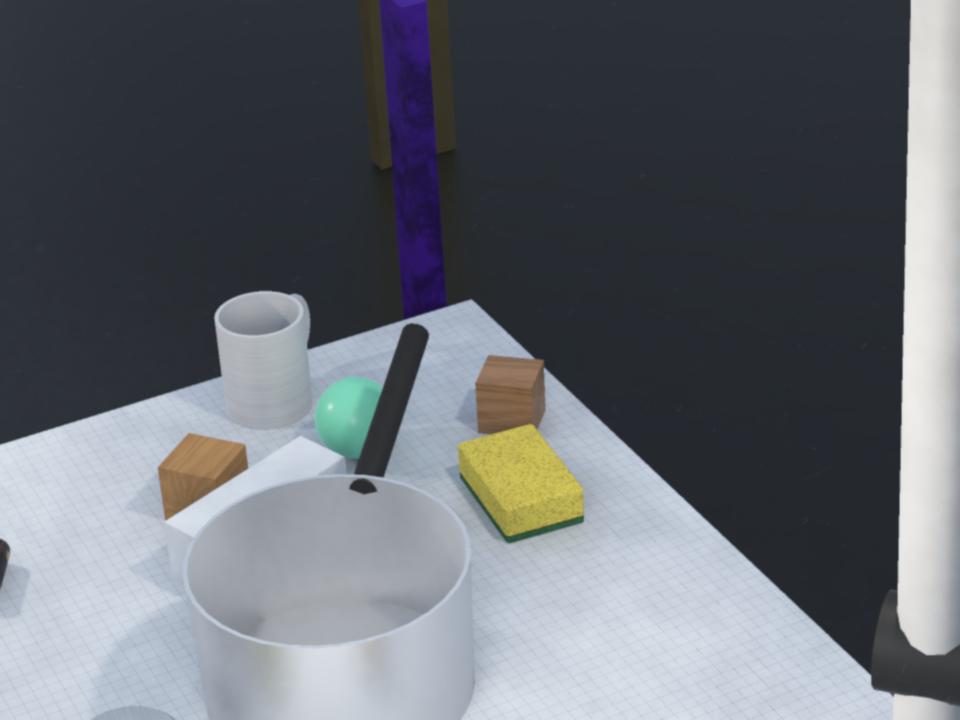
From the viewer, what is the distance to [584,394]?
11.245ft

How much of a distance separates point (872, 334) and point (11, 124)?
1.626 meters

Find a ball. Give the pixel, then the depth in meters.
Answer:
(347, 414), 1.931 meters

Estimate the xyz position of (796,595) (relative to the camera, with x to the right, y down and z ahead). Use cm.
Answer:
(39.6, 29.5, 301.4)

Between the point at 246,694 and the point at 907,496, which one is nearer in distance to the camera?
the point at 907,496

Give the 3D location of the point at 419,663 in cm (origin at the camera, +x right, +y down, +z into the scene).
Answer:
(-4.1, 20.4, 162.2)

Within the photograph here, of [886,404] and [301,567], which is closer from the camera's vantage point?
[301,567]

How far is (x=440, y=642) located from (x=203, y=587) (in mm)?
191

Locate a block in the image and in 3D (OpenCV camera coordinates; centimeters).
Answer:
[198,470], at (-21.9, 8.6, 187.9)

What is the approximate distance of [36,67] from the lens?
445.5cm

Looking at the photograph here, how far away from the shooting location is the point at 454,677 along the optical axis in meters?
1.663

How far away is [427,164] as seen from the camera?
326.8cm

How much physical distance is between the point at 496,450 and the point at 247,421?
0.762 ft

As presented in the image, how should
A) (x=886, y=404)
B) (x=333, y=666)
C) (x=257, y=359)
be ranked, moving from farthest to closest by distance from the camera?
(x=886, y=404), (x=257, y=359), (x=333, y=666)

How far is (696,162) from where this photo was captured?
400.9 cm

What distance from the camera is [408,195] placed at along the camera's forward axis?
330.3 cm

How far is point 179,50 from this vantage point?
4.488 meters

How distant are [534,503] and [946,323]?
632 mm

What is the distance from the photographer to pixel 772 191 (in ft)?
12.831
